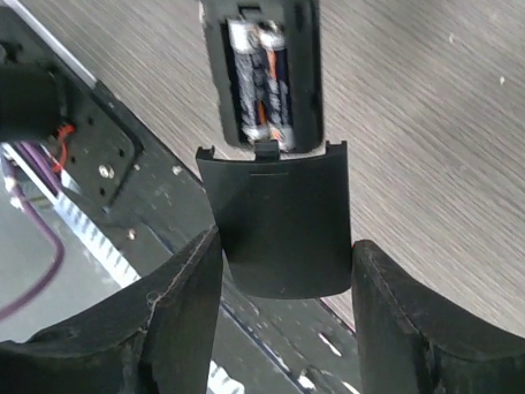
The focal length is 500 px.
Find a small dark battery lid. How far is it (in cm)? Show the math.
Location: (278, 199)
Opposite edges: (216, 224), (349, 218)
Span in pixels = sqrt((349 - 216)**2 + (224 - 218)**2) = 133 px
Actual span ~ 3.7 cm
Distance = focal length * actual span / span in pixels = 500 * 3.7 / 133 = 13.9 cm
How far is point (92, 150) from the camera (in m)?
0.394
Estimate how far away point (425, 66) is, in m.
0.271
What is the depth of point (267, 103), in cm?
16.5
